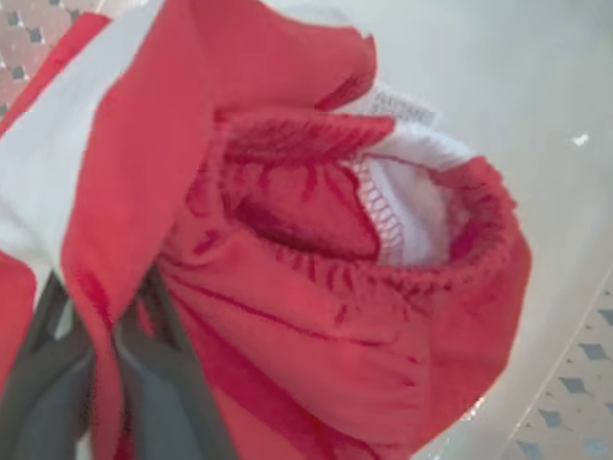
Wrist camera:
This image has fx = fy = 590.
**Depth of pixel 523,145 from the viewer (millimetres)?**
The depth is 235mm.

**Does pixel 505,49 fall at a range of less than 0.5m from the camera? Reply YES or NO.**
YES

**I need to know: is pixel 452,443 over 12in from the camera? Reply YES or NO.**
NO

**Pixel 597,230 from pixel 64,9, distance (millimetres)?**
Somewhere around 188mm.

